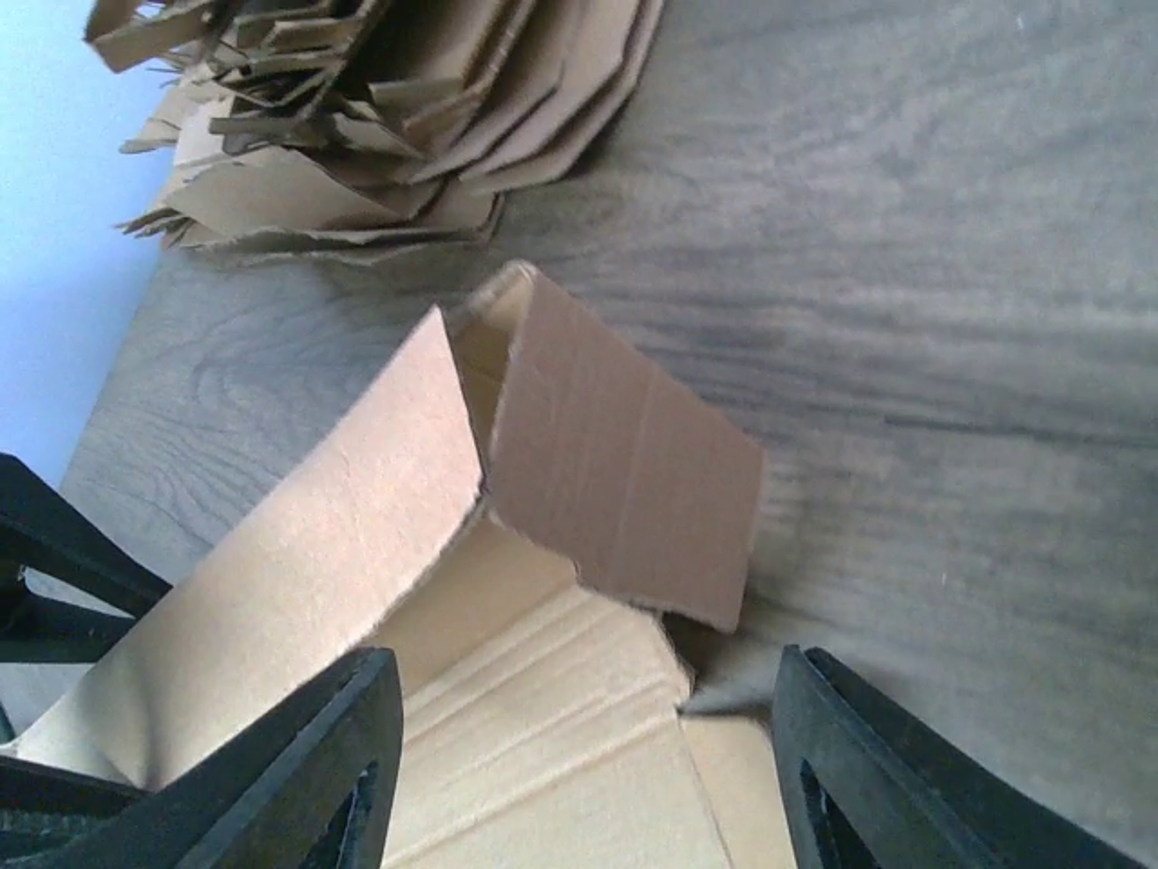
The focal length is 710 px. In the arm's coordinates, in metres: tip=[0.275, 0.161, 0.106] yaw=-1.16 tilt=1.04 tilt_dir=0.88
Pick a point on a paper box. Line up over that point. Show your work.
Paper box: at (525, 493)
Spot straight below the gripper: (841, 723)
Gap right in the picture ≈ -0.019 m
Gap up in the picture ≈ 0.034 m
Picture right, in the arm's axes = (cos(yaw), sin(yaw)) = (cos(-1.16), sin(-1.16)) = (0.399, -0.917)
Picture up, in the arm's axes = (-sin(yaw), cos(yaw)) = (0.917, 0.399)
Move = gap right × picture right + gap up × picture up = -0.019 × (0.399, -0.917) + 0.034 × (0.917, 0.399) = (0.024, 0.031) m
Target = tip + move = (0.275, 0.161) + (0.024, 0.031) = (0.299, 0.192) m
Distance to move = √(0.024² + 0.031²) = 0.039 m
Lined up to begin with (within 0.02 m)? 0.039 ≥ 0.02, so no
